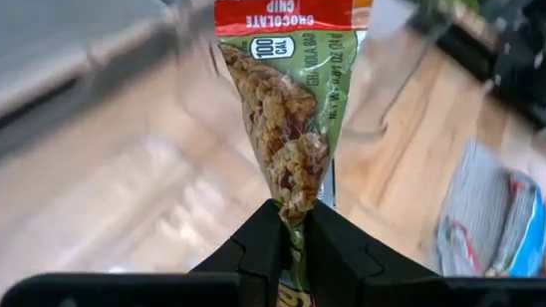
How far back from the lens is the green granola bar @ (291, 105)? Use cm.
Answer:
around 9.1 centimeters
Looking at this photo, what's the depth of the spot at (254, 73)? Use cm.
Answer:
around 9.2 centimeters
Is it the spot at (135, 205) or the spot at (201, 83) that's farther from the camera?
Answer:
the spot at (201, 83)
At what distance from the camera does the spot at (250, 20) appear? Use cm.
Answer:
around 9.3 centimeters
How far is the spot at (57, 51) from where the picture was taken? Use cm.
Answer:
around 25.6 centimeters
